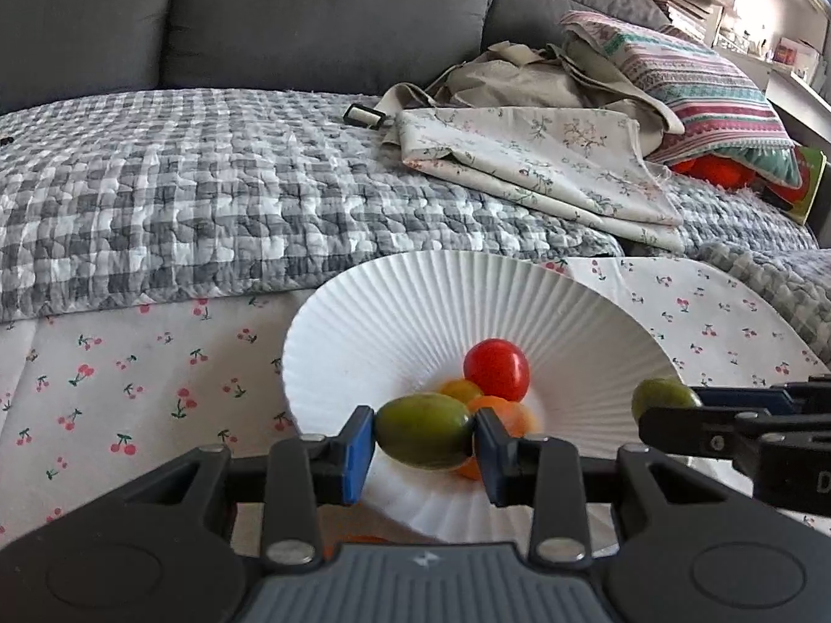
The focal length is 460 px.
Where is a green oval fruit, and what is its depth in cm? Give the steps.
Location: (424, 430)
Edge pixels: (422, 393), (422, 468)
Size in pixels = 468 − 393 = 75 px
True size ≈ 2.4 cm
Depth = focal length × true size / size in pixels = 460 × 2.4 / 75 = 14.7 cm
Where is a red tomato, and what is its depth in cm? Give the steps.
Location: (496, 370)
Edge pixels: (464, 359), (529, 376)
Size in pixels = √((529 − 464)² + (376 − 359)²) = 67 px
True size ≈ 3.6 cm
Depth = focal length × true size / size in pixels = 460 × 3.6 / 67 = 24.7 cm
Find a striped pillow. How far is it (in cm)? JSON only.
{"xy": [697, 80], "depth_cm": 54.8}
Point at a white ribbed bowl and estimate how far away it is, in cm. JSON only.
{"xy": [370, 314], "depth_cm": 26.4}
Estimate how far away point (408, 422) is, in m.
0.139
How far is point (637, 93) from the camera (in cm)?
53.8
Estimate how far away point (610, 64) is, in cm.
60.0
